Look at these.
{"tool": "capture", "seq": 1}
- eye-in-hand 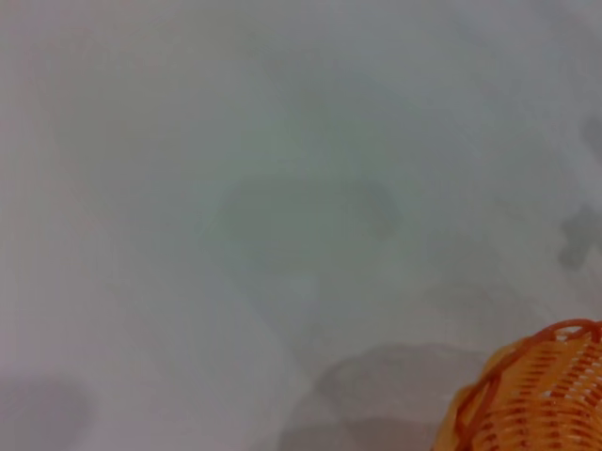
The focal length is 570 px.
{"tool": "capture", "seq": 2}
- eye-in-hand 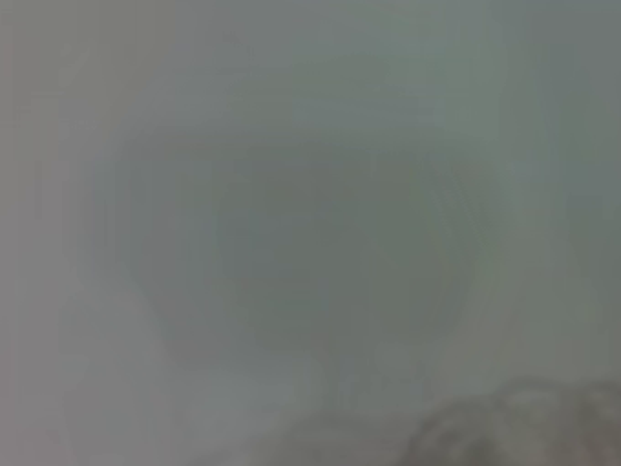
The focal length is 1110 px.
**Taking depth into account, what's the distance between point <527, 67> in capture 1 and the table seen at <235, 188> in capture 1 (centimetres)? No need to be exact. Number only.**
31

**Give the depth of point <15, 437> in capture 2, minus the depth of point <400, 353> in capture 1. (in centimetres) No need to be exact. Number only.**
-10

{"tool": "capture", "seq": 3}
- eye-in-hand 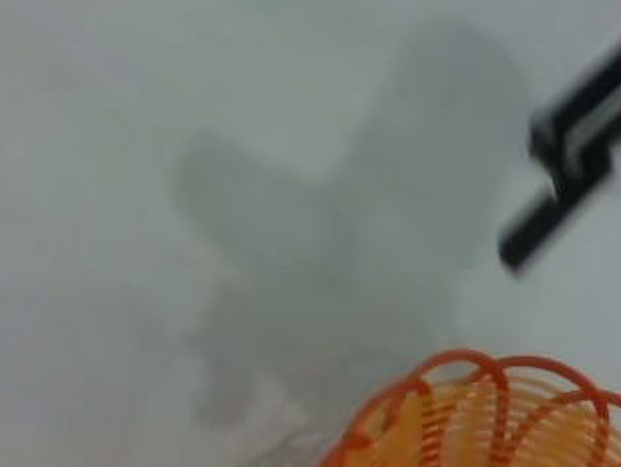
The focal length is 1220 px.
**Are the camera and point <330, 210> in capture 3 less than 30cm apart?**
No

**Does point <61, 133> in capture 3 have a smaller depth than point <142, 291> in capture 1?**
No

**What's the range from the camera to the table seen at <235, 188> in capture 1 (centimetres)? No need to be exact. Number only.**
31

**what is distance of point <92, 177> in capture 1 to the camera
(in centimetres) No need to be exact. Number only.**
28

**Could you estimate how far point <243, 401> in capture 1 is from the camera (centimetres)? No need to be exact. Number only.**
26

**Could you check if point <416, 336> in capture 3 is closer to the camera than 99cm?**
Yes

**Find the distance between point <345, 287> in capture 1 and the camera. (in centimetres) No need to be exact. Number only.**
31

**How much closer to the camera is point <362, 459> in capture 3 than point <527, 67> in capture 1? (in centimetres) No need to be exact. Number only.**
16

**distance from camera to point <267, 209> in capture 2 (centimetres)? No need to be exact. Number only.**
25

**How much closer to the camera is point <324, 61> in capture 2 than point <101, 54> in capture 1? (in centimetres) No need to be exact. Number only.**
5

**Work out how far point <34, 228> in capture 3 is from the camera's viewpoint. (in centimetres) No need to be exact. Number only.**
38

